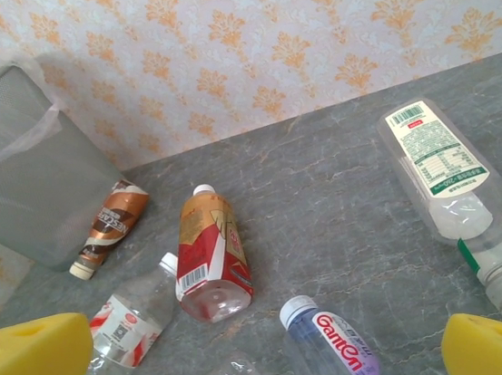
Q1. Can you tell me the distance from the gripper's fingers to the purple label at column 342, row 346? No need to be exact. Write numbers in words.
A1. Sixteen centimetres.

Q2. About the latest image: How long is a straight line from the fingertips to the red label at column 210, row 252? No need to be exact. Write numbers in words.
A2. Twenty-six centimetres.

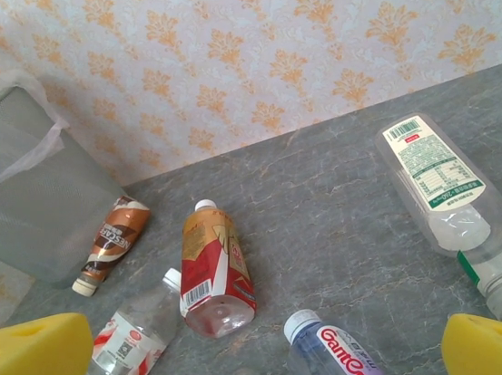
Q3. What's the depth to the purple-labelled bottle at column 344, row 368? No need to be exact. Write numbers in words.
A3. Twenty-three centimetres.

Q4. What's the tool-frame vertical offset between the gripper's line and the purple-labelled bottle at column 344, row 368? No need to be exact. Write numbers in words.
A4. Thirteen centimetres down.

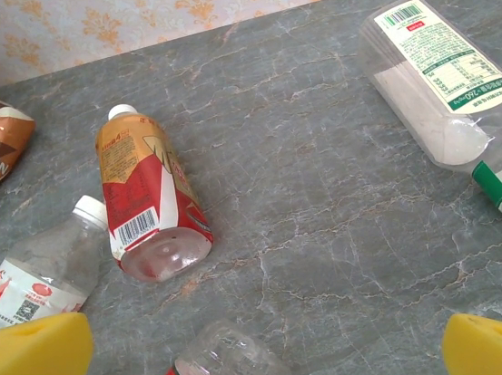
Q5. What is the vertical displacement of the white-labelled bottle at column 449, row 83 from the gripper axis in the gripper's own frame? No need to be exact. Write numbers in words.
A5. Four centimetres up.

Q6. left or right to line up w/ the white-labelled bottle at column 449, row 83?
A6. Right.

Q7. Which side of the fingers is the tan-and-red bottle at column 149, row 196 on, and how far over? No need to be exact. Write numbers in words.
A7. Eight centimetres to the left.

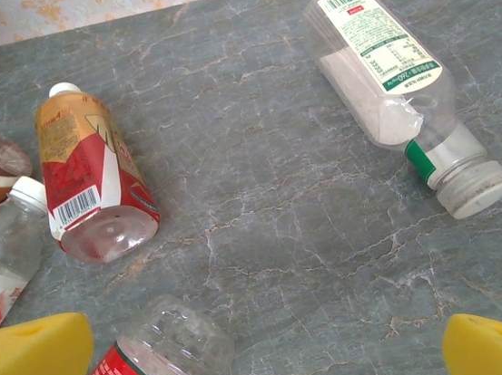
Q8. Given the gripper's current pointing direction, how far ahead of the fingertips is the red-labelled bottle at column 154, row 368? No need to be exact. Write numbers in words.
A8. Six centimetres.

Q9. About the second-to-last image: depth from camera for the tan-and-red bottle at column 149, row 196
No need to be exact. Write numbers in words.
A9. Twenty-five centimetres.

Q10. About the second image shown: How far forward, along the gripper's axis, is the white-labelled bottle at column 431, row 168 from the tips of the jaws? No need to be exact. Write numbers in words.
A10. Twenty centimetres.

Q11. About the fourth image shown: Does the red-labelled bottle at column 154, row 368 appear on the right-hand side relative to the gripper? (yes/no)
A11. No.

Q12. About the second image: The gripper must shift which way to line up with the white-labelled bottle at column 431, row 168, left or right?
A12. Right.

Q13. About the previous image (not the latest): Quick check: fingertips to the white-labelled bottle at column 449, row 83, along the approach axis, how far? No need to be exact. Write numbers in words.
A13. Seventeen centimetres.

